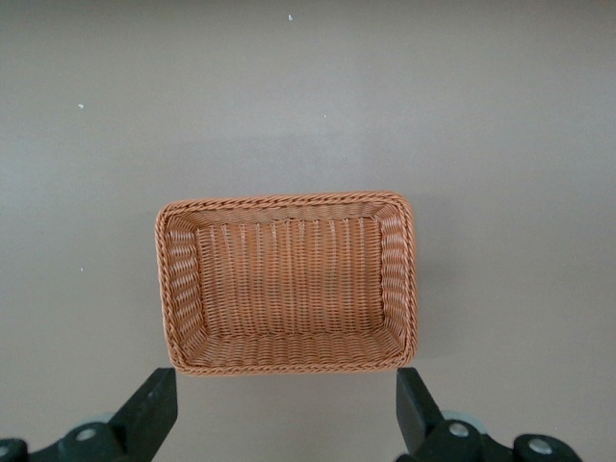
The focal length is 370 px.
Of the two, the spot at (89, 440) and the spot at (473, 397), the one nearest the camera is the spot at (89, 440).
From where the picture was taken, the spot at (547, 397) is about fifty-seven centimetres away.
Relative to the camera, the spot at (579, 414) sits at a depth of fifty-seven centimetres.
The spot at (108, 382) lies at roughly fifty-eight centimetres from the camera.
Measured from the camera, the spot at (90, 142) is fifty-five centimetres away.
